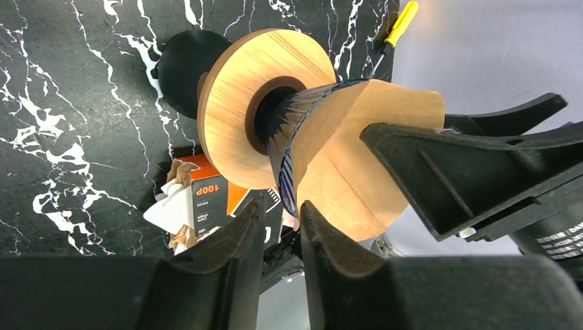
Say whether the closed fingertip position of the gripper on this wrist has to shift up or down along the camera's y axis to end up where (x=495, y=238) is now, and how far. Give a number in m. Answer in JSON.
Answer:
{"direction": "down", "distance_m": 0.026}

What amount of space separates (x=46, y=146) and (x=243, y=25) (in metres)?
0.224

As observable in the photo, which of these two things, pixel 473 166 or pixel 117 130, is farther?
pixel 117 130

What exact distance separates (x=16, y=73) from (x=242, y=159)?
7.44 inches

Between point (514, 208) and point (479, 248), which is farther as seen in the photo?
point (479, 248)

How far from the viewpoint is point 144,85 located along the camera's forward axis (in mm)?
287

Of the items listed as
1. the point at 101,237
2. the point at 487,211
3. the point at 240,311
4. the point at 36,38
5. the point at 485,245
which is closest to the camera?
the point at 240,311

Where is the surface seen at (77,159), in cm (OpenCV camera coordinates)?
(-19.6, -0.8, 27.7)

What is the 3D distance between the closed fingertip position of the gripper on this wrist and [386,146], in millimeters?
74

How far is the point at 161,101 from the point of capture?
0.304 m

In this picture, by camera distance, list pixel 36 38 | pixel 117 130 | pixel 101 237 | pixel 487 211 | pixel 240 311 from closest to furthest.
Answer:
1. pixel 240 311
2. pixel 487 211
3. pixel 36 38
4. pixel 117 130
5. pixel 101 237

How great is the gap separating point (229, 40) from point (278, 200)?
0.204 m

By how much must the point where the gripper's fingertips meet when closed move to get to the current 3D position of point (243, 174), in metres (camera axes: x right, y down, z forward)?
(-0.030, -0.012, 0.072)

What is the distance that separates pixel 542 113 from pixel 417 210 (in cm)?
12.3

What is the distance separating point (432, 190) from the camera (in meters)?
0.177

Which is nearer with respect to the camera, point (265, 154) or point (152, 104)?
point (265, 154)

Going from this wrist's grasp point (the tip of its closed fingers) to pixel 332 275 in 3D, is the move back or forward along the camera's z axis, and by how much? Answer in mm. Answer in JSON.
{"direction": "back", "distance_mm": 91}

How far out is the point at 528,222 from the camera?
0.554 ft

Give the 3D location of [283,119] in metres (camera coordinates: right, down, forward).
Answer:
(-0.002, -0.030, 0.184)

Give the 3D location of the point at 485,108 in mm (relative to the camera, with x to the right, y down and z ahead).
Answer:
(315, -93, 466)

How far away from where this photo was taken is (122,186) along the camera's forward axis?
314 millimetres

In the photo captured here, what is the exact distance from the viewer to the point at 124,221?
0.330 metres

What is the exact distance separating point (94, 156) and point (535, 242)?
0.358 meters

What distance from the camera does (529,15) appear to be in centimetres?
38.4

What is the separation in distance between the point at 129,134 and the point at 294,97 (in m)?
0.194

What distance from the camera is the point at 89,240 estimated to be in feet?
1.032

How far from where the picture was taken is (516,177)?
15.8 cm
